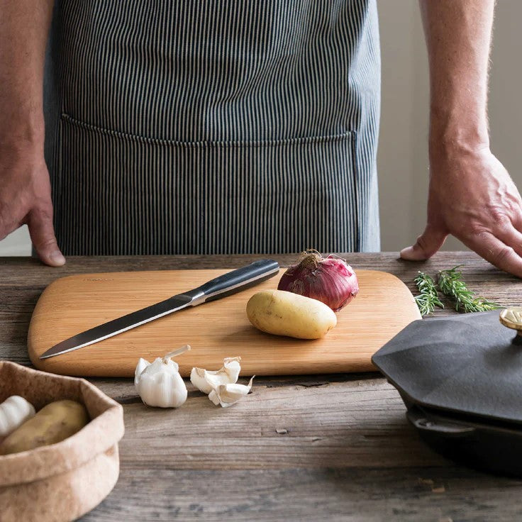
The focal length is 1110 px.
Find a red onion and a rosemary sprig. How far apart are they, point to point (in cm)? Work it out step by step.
Red onion: at (322, 279), depth ≈ 108.3 cm
Rosemary sprig: at (462, 292), depth ≈ 115.1 cm
Offset in the image plane ≈ 15.0 cm
Depth offset = 115.1 - 108.3 = 6.8 cm
Distance = sqrt(offset in the image plane^2 + depth offset^2) = sqrt(15.0^2 + 6.8^2) = 16.5 cm
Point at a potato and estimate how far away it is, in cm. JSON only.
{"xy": [290, 314], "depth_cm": 100.7}
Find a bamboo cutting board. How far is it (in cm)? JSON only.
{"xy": [206, 325], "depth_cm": 106.0}
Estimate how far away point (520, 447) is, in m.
0.79
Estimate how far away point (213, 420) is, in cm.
90.4
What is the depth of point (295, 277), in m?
1.10
